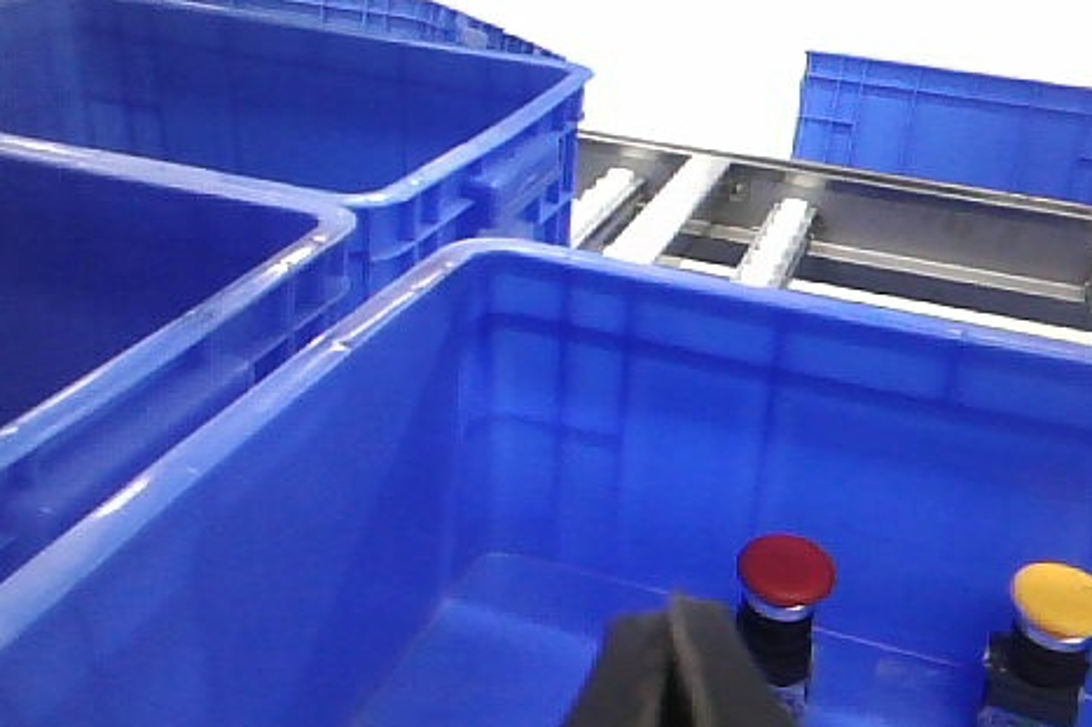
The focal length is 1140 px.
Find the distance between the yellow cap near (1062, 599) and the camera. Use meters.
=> 0.423
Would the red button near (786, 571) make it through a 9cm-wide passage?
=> yes
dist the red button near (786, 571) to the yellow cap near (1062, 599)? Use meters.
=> 0.101
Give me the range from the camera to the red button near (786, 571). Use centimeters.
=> 43.0
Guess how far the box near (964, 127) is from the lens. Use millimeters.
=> 1243
